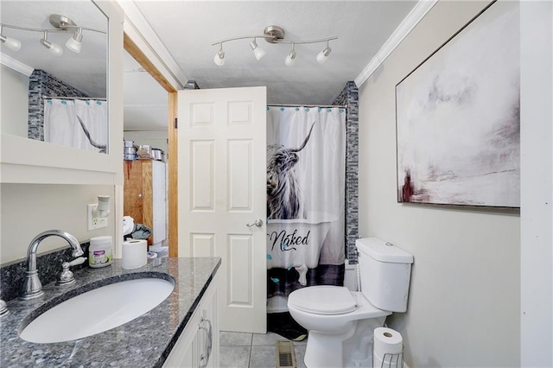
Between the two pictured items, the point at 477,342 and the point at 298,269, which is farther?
the point at 298,269

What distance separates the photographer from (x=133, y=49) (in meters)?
1.33

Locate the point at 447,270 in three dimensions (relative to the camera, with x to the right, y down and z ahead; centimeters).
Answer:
(81, 41, 108)

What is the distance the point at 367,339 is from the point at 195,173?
171 cm

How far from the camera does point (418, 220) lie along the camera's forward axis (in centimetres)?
128

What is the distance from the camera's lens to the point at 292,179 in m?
2.12

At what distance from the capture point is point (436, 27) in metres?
1.13

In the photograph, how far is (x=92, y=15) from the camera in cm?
81

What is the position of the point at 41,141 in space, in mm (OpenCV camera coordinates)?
(-616, -112, 601)

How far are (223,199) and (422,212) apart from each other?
1.38m

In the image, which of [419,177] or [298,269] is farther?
[298,269]

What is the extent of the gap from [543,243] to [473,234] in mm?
506

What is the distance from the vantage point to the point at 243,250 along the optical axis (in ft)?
6.17

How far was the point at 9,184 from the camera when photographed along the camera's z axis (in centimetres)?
70

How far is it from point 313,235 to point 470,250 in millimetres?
1236

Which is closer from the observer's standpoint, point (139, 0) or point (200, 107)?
point (139, 0)

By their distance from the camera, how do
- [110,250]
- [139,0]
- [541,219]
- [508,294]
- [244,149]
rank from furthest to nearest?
1. [244,149]
2. [139,0]
3. [110,250]
4. [508,294]
5. [541,219]

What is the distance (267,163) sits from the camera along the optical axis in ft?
6.98

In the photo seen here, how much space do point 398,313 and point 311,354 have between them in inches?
24.4

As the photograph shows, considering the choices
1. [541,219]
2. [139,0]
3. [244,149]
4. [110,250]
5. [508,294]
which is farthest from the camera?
[244,149]

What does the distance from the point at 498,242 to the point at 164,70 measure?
6.91 ft

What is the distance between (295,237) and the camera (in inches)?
82.4

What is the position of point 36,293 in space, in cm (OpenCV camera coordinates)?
(-72, 33, 69)
